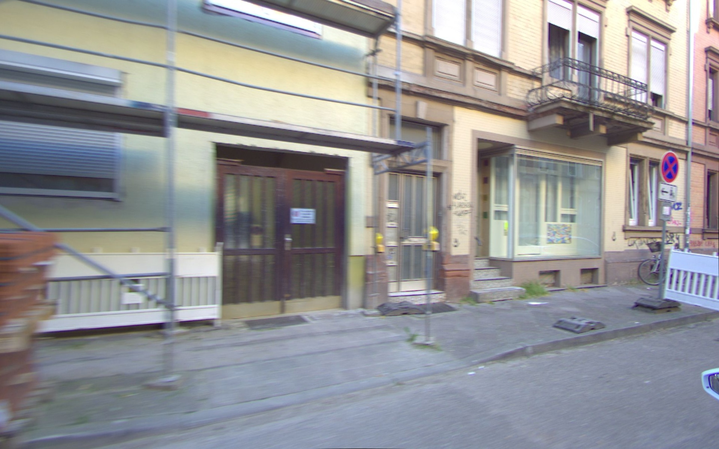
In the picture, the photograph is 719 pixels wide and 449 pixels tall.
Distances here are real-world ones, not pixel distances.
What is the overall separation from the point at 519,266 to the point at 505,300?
1266 mm

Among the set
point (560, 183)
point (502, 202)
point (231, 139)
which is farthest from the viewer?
point (560, 183)

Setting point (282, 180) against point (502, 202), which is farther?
point (502, 202)

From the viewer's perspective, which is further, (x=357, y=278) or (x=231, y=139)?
(x=357, y=278)

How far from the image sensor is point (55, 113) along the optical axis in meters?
3.82

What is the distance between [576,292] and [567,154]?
3.23m

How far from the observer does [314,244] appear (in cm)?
630

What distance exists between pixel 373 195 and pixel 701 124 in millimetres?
12840

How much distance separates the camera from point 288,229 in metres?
6.11

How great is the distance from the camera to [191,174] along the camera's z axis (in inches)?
207

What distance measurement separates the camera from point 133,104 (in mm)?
3601

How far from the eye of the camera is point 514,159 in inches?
361

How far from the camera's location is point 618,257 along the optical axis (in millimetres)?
10082

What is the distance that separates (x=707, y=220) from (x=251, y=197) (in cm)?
1560

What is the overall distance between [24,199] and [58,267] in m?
0.86

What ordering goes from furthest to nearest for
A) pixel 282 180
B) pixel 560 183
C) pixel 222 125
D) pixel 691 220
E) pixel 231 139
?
1. pixel 691 220
2. pixel 560 183
3. pixel 282 180
4. pixel 231 139
5. pixel 222 125

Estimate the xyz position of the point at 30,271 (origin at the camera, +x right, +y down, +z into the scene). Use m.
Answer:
(-2.43, 0.31, 2.70)

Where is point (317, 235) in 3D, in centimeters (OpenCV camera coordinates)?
(-92, 16, 766)

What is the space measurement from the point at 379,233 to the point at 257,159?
5.63 metres

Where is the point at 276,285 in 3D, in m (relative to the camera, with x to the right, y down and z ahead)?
(-1.38, 0.90, 5.94)

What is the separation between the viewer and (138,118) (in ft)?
13.4

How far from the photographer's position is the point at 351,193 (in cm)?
642

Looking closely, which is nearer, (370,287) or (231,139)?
(231,139)
